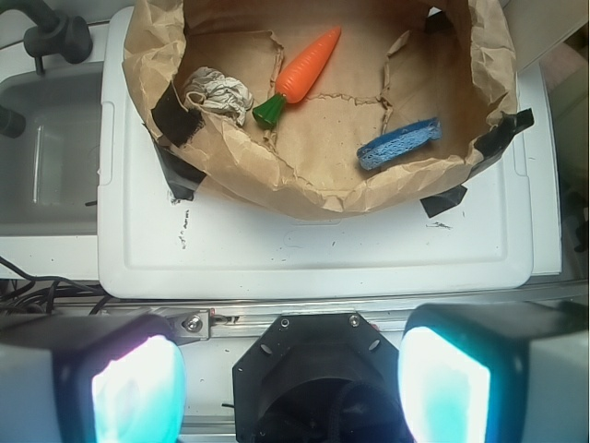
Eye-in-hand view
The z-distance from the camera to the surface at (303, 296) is 274 mm.
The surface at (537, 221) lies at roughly 275 mm from the camera.
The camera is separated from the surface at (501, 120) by 159 mm.
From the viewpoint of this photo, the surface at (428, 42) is 277 mm away.
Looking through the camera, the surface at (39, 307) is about 286 mm away.
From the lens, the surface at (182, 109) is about 160 mm away.
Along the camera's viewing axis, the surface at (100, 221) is 281 mm out.
